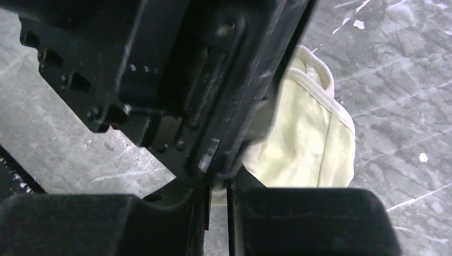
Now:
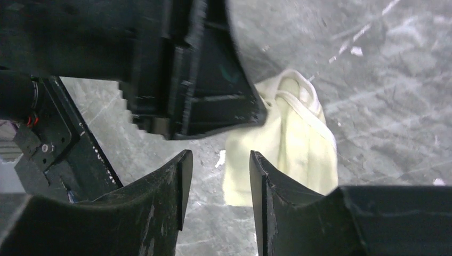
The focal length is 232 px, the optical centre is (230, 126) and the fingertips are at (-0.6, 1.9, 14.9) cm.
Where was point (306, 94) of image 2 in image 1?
[315, 74]
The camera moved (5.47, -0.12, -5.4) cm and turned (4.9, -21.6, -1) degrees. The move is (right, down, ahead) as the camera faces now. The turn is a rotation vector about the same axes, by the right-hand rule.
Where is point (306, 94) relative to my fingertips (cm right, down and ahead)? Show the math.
Same point in image 1: (315, 74)
Lens distortion: small
With the camera's turn undone = (315, 74) rotated by (-4.9, 21.6, 1) degrees = (435, 87)
Parallax in x = 435 - 306 = 129 px
Pixels from centre = 435 - 230 = 205 px
Depth = (focal length * move right - pixels from centre * move ahead) / parallax = (232 * 5.47 - 205 * (-5.4)) / 129 = (1269.04 - (-1107)) / 129 = 2376.04 / 129 = 18.4 cm
Right of the camera = (x - centre x) * depth / focal length = (306 - 230) * 18.4 / 232 = 6.0 cm
Down from the camera = (y - centre y) * depth / focal length = (94 - 126) * 18.4 / 232 = -2.5 cm
From the fingertips = (right, down, depth) - fingertips = (6.0, -2.5, 18.4) - (-0.6, 1.9, 14.9) = (6.6, -4.4, 3.5) cm
Is that point where the fingertips would close? no
